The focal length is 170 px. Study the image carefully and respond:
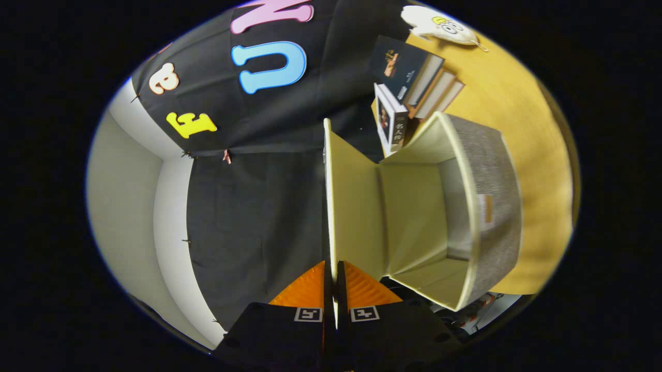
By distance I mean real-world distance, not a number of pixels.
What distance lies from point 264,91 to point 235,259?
1.121 metres

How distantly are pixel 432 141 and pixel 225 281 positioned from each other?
1.356 m

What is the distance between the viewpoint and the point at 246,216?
0.960m

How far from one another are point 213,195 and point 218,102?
27.91 inches

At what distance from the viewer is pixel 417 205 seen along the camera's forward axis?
0.998 ft

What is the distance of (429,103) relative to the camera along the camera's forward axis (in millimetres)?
278

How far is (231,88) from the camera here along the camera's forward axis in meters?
0.518

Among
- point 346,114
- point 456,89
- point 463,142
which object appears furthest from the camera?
point 346,114

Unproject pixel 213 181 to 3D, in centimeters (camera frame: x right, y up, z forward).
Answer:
(-85.9, 9.3, 97.4)

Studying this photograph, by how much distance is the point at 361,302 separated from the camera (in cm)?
7.5

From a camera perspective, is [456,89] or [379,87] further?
[379,87]

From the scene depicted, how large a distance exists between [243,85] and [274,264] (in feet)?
3.716

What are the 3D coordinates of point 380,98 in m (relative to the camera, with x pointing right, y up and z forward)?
(0.130, 0.314, 0.410)

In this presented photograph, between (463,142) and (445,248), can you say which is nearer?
(463,142)

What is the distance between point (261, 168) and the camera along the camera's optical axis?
1.037 meters

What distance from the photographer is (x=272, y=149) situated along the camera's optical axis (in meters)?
1.037

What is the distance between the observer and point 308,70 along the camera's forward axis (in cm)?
52.6
